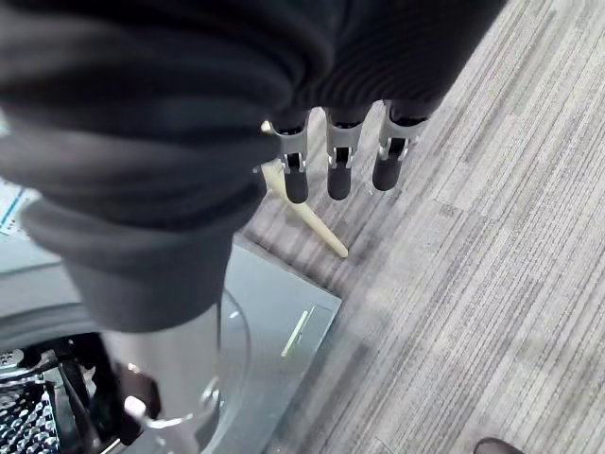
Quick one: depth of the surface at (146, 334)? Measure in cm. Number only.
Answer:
6.8
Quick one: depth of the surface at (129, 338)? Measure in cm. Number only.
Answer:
6.8
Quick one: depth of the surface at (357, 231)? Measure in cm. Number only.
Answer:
69.6
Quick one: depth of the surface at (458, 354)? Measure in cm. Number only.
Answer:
51.7
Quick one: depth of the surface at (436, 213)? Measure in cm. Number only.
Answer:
62.6
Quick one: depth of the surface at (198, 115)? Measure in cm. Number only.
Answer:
4.8
